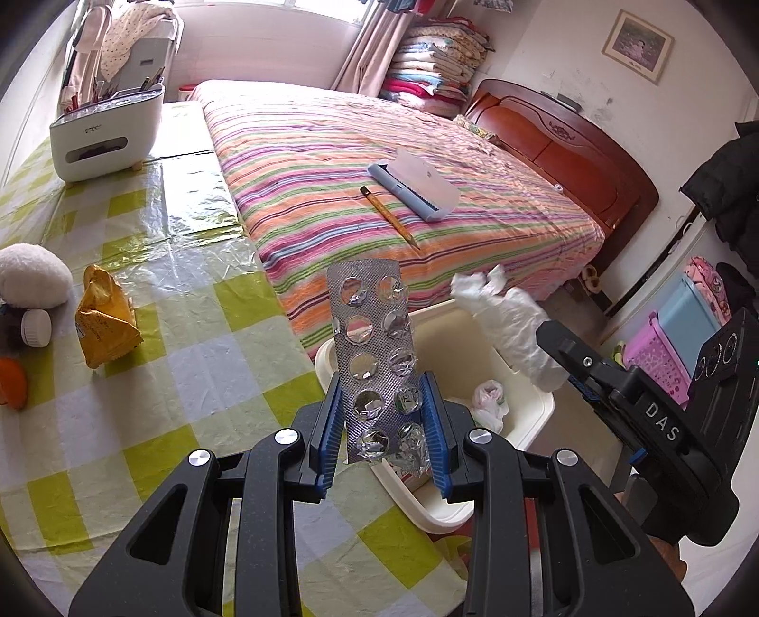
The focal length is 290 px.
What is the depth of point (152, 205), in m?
0.262
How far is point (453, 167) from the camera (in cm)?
74.3
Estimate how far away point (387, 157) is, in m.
0.570
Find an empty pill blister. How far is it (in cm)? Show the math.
Position in the image: (374, 351)
Endpoints: (365, 259), (388, 461)
Size in pixels = √((388 − 365)² + (461 − 259)²) = 203 px
Actual size ≈ 8.3 cm
Distance from the camera = focal length × actual size ÷ size in pixels = 290 × 8.3 ÷ 203 = 11.9 cm
